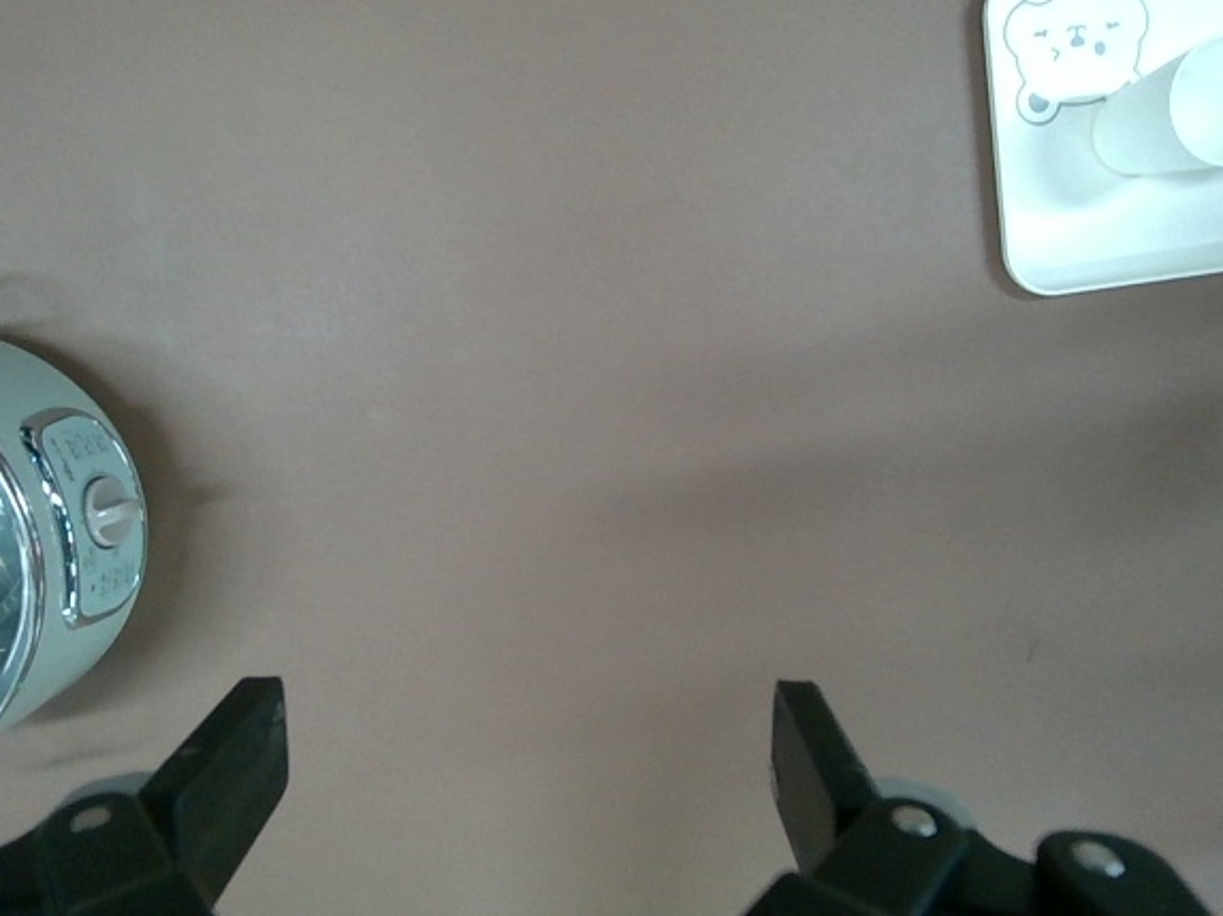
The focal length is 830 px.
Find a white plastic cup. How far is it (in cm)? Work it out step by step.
Location: (1187, 116)
Edge pixels: (1174, 58), (1174, 171)
Size in pixels = 171 − 58 = 113 px
True size ≈ 6.8 cm
Distance = focal length × true size / size in pixels = 830 × 6.8 / 113 = 49.9 cm
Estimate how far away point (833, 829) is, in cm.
11.5
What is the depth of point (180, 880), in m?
0.093
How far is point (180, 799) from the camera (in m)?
0.115
